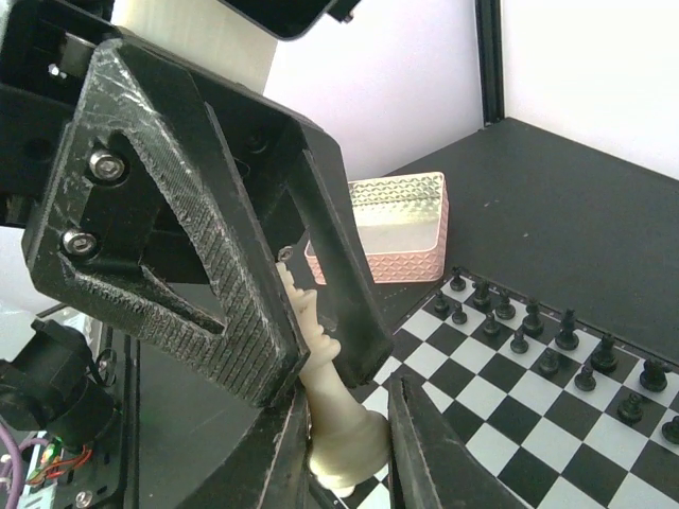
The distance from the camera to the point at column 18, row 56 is 9.7 cm.
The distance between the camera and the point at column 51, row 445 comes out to 46.7 cm.
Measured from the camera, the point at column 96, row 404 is 44.2 cm away.
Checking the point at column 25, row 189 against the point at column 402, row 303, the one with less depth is the point at column 25, row 189.
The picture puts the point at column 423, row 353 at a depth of 41.1 cm.
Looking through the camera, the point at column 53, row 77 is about 10.4 cm away.
